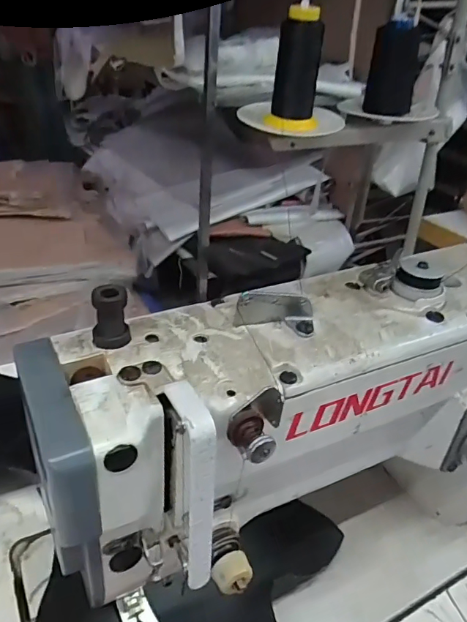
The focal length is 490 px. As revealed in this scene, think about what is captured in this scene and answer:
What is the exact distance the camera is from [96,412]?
19.6 centimetres

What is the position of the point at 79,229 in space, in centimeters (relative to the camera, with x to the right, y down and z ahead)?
(-52.9, -28.0, 167.2)

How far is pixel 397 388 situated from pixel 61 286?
53.46 inches

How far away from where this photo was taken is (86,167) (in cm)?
209.0

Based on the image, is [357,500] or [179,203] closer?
[357,500]

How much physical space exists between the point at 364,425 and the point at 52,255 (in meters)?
1.54

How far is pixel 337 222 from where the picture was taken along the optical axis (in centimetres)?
160.9

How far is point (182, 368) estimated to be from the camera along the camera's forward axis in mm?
221

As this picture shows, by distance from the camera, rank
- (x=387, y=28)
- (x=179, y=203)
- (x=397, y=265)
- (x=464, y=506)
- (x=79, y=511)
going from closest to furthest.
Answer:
(x=79, y=511) → (x=397, y=265) → (x=464, y=506) → (x=387, y=28) → (x=179, y=203)

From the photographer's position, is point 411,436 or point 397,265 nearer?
point 397,265

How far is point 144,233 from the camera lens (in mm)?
1575

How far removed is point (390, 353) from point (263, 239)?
132.4 centimetres

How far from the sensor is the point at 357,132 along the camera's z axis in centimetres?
60.5

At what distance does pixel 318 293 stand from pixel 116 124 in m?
2.03

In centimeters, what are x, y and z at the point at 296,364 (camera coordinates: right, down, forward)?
(3.0, 2.5, 23.2)

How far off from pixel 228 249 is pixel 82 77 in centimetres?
98.0

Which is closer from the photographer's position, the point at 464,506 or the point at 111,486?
the point at 111,486

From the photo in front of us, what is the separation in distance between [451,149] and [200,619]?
1703 millimetres

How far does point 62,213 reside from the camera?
5.318 feet

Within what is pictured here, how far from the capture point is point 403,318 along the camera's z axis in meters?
0.27

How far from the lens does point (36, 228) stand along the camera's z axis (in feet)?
5.21

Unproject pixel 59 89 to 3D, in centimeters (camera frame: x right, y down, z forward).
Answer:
(-71.1, -90.5, 199.2)

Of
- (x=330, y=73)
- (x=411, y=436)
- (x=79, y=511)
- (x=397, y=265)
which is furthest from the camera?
(x=330, y=73)
